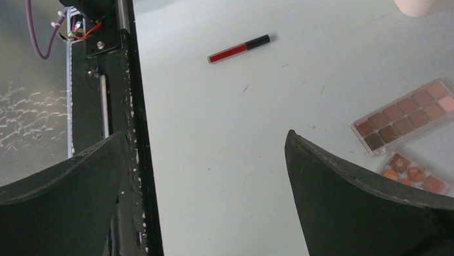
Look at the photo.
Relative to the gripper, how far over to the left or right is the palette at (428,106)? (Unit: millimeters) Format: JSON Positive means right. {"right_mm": 293}
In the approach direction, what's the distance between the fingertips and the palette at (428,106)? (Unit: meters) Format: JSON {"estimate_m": 0.149}
